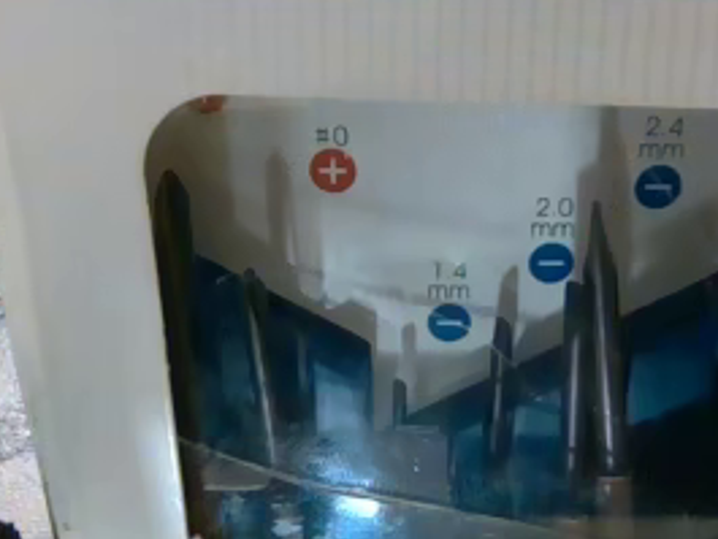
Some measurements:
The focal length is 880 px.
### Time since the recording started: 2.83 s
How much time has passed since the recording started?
2.83 s

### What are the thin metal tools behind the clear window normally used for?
They are normally used for turning small screws.

### depth from camera for the spot at pixel x=264, y=513
Say it as you would aloud.
eight centimetres

### So how far away from us is the windowed screwdriver box at x=491, y=302 in this picture? Say it as you would aloud.
eight centimetres

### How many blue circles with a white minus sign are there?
Three blue circles

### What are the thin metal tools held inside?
A pale case with a clear window

